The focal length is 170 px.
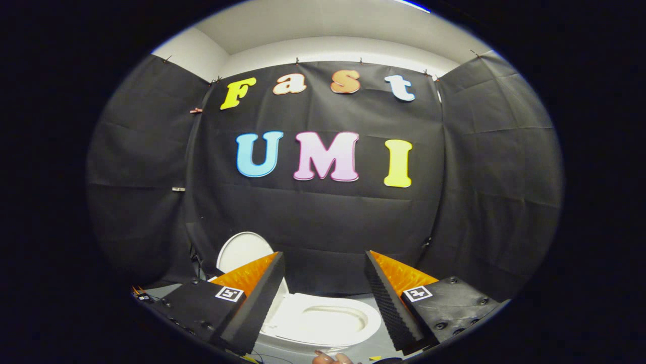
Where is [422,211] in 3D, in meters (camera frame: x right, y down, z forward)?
(0.554, 0.148, 0.848)

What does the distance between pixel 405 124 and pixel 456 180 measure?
49.0 cm

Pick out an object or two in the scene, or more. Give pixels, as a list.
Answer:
- white toilet (323, 321)

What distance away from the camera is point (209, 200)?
0.952m

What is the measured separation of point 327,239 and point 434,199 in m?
0.686

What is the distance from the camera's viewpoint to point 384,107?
865mm

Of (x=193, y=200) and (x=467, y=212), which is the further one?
(x=193, y=200)

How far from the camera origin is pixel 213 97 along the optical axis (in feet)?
3.186

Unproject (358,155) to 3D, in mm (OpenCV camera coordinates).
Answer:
(164, -208, 872)

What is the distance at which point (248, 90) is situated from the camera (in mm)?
946

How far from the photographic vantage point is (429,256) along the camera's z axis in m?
0.831

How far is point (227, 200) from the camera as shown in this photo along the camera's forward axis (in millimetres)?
938

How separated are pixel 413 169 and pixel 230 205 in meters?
1.146

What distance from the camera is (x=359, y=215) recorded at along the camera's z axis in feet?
2.860

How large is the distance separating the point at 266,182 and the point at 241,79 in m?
1.099

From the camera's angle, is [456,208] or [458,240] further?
[456,208]

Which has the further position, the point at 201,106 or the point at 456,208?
the point at 201,106

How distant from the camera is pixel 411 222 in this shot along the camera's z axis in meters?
0.855
